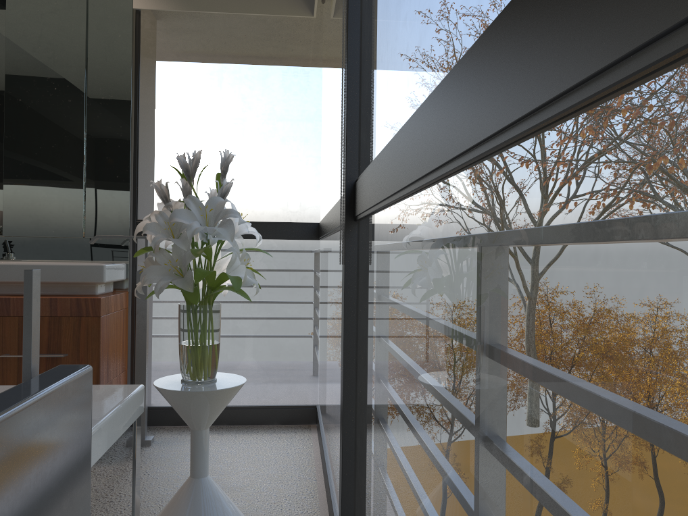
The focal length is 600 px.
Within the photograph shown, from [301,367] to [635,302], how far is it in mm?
7557

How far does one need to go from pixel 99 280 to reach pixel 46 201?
66 centimetres

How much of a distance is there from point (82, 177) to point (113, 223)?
11.0 inches

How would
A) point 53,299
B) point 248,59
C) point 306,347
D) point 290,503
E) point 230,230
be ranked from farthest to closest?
point 248,59, point 306,347, point 53,299, point 290,503, point 230,230

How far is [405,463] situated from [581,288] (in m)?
1.19

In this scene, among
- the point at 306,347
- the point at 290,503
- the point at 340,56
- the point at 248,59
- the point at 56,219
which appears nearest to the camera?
the point at 290,503

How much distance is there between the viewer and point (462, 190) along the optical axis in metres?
1.64

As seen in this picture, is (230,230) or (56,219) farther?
(56,219)

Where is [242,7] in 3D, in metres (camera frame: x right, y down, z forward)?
(-0.53, -1.32, 3.16)

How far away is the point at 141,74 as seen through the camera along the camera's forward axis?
769 cm

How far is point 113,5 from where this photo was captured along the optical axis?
3.09 metres

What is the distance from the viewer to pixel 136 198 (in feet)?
10.3

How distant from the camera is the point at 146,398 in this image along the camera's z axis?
2860 millimetres

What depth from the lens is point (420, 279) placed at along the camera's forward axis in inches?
60.9

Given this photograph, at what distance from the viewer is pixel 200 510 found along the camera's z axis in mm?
1943

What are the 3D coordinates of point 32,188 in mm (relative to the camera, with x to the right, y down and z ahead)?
(-1583, -356, 3048)

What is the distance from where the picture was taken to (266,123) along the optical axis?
565cm

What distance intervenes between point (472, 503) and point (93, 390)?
159 centimetres

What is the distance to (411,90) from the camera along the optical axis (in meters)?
1.64

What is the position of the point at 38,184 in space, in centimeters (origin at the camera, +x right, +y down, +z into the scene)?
(-156, -38, 305)

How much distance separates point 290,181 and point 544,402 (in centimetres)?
440

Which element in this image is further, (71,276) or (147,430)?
(147,430)

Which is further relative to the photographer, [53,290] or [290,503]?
[53,290]
